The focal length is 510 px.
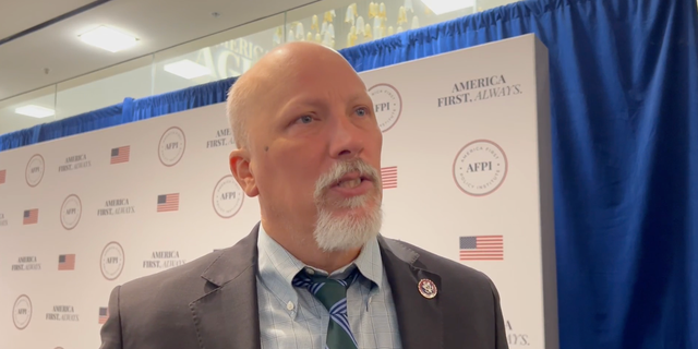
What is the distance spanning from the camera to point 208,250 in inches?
114

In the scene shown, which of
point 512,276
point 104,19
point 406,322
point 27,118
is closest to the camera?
point 406,322

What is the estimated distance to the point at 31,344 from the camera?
12.3ft

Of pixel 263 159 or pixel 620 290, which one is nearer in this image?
pixel 263 159

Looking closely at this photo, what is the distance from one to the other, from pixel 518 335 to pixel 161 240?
2181 millimetres

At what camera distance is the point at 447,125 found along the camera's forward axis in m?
2.18

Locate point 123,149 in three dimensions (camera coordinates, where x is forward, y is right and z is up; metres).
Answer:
(3.41, -1.52, 0.17)

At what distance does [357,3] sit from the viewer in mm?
3463

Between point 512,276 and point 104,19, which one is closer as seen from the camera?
point 512,276

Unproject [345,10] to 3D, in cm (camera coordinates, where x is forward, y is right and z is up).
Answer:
(353, -3, 115)

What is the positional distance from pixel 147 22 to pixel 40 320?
2352 millimetres

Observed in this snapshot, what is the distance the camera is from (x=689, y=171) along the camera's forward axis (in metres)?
2.06

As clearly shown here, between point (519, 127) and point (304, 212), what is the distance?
1.26 m

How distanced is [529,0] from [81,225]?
3.23 metres

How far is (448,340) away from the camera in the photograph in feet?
3.30

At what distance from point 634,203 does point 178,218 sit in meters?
2.44

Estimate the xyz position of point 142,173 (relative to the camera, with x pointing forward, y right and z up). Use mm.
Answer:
(3295, -1348, 4)

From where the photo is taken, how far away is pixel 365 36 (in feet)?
11.2

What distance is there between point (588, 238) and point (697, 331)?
0.52 m

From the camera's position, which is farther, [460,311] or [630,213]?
[630,213]

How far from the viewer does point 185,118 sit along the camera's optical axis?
311 centimetres

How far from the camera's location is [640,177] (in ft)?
7.01

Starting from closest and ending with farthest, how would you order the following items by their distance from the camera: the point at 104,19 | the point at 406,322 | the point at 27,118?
the point at 406,322 → the point at 104,19 → the point at 27,118
